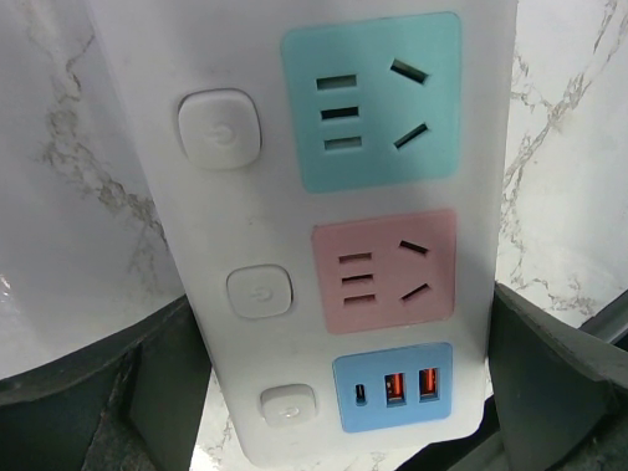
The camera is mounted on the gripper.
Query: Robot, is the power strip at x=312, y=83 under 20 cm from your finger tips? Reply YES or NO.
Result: YES
